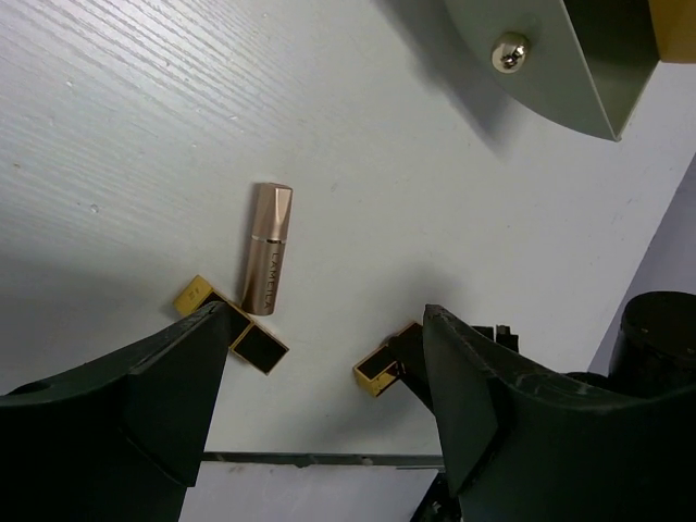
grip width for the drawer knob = 21 mm
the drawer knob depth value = 252 mm
